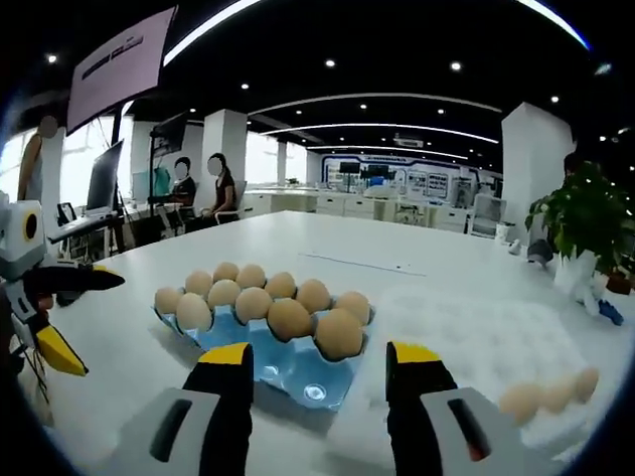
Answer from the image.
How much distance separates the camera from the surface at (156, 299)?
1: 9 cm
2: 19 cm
2

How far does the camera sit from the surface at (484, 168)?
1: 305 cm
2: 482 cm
2

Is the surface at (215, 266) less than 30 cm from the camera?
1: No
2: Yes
1

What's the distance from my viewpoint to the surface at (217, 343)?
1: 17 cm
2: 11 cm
1

